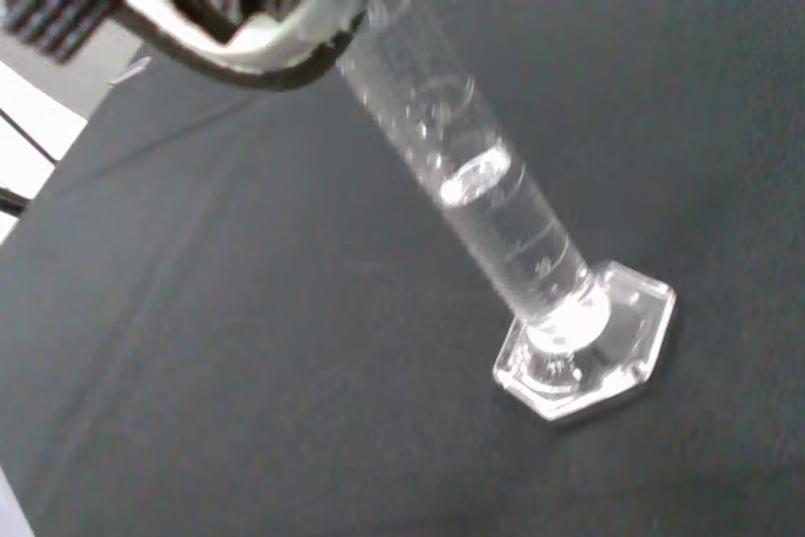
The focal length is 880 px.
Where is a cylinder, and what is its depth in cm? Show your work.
Pixel: (401, 68)
Opposite edges: (423, 185), (502, 135)
Apparent size = sqrt((502 - 423)^2 + (185 - 135)^2) = 93 px
True size: about 2.4 cm
Distance from the camera = focal length * true size / apparent size = 880 * 2.4 / 93 = 22.7 cm
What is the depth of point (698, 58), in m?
0.36
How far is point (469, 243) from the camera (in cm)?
24.4
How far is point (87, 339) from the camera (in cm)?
48.3
